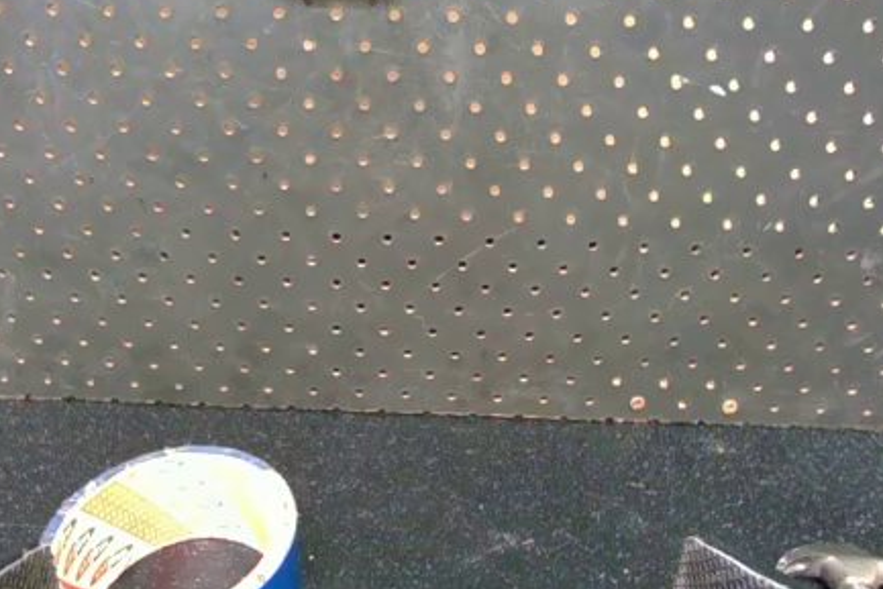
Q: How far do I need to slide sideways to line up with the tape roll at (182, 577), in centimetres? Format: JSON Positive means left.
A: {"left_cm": 8.0}
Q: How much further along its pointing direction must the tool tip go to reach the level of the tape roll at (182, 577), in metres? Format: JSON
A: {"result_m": 0.125}
